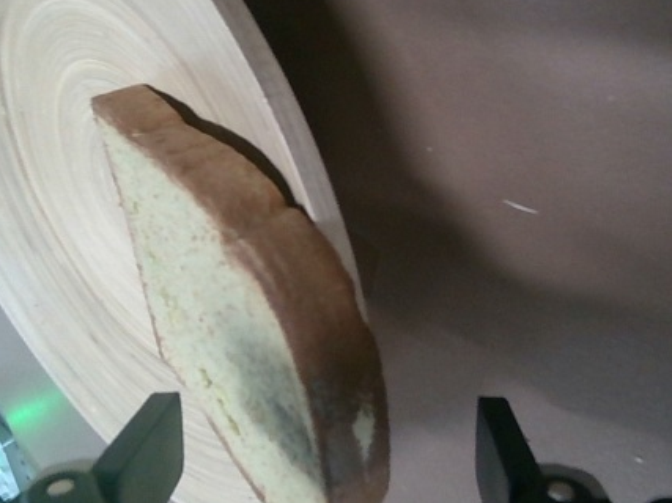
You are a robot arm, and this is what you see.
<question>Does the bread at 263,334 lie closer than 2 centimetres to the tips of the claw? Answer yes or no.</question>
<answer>No.</answer>
